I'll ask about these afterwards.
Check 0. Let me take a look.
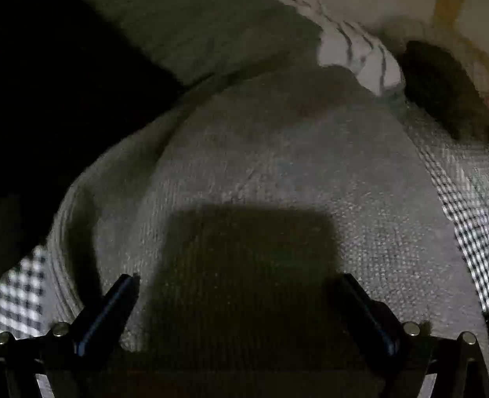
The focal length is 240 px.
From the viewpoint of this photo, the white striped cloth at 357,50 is 25.4 cm away.
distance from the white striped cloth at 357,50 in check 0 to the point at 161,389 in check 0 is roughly 38.3 cm
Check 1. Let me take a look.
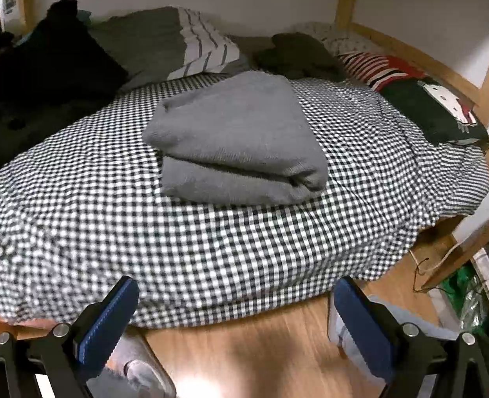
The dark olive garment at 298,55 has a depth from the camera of 72.0 cm.
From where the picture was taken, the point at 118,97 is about 55.8 cm away.
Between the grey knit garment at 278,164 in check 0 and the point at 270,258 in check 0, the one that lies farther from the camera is the grey knit garment at 278,164 in check 0.
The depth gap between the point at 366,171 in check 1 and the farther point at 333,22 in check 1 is 84.1 cm.
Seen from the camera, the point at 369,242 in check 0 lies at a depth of 12.3 cm.
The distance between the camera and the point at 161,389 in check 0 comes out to 6.9 cm.
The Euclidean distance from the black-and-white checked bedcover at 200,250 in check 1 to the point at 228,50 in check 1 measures 65.5 cm.
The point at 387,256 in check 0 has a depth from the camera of 11.8 cm.
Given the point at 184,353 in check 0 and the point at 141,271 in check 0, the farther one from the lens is the point at 141,271 in check 0.
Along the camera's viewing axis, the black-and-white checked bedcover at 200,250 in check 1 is 32.0 cm out.
